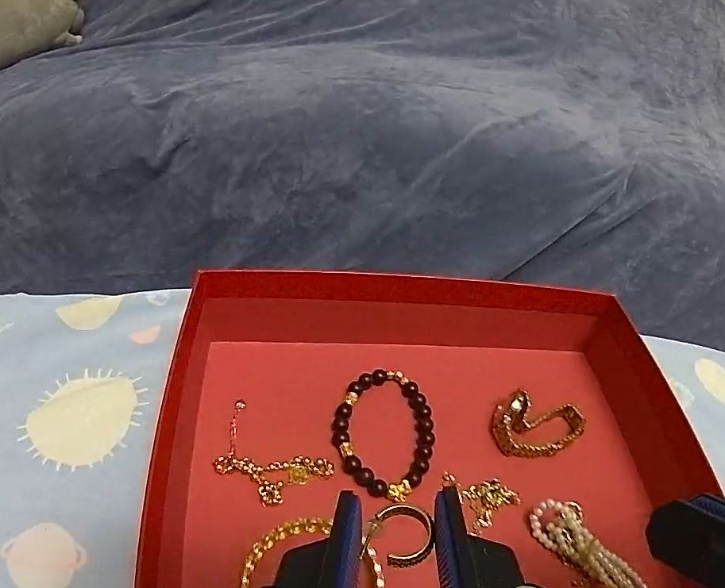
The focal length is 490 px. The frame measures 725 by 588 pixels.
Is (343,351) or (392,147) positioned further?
(392,147)

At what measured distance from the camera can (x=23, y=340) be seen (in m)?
0.249

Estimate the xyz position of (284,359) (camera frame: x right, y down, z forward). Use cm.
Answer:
(-4.2, 3.5, 26.4)

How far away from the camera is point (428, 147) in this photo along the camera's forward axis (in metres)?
0.667

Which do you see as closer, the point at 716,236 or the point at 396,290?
the point at 396,290

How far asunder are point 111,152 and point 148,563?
2.170ft

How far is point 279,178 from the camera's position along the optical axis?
2.214 ft

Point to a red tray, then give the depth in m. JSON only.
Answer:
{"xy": [165, 424], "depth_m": 0.174}

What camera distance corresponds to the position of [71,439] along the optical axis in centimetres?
20.6

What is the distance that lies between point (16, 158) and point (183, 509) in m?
0.718

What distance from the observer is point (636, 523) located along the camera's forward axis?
0.667ft

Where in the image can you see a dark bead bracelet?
[385, 435]

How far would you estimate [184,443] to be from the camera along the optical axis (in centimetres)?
20.0

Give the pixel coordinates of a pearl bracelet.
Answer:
(590, 551)

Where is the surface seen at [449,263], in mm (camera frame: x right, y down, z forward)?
(128, -46, 723)

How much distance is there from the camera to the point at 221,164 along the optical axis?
662 mm

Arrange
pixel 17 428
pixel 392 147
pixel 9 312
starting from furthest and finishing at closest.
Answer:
1. pixel 392 147
2. pixel 9 312
3. pixel 17 428

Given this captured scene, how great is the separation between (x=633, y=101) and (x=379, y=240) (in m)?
0.673

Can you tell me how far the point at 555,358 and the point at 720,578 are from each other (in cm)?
21.3

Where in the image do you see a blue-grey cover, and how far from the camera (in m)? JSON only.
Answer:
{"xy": [320, 90], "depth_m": 0.671}

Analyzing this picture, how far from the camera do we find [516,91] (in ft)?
2.592

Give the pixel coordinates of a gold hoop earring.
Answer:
(405,536)
